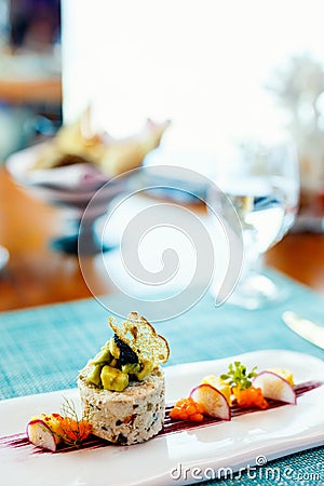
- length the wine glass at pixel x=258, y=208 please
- 15.7 centimeters
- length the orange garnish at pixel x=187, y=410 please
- 2.2 centimeters
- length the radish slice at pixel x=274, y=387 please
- 3.1 centimeters
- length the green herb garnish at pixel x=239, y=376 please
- 2.5 centimeters
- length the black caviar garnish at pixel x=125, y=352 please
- 2.2 centimeters
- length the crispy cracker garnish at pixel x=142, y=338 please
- 4.7 centimeters
